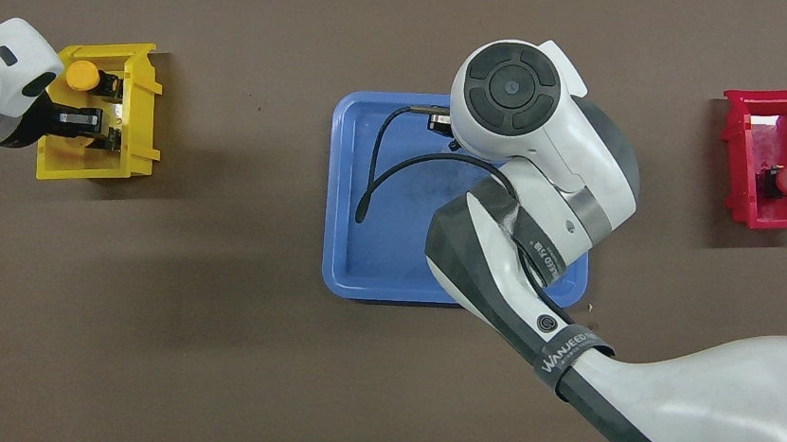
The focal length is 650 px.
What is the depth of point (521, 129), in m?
0.450
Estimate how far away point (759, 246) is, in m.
0.845
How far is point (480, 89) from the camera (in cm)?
45.5
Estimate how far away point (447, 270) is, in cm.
48.3
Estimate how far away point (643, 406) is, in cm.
39.1
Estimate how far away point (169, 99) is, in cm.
86.4
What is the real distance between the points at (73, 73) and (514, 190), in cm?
62.0
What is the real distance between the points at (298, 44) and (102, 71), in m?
0.246
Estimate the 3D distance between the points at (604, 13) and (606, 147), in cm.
44.1
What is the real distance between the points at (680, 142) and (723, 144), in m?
0.053
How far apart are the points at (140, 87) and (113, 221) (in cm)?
18.0
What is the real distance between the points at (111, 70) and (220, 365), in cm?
40.5
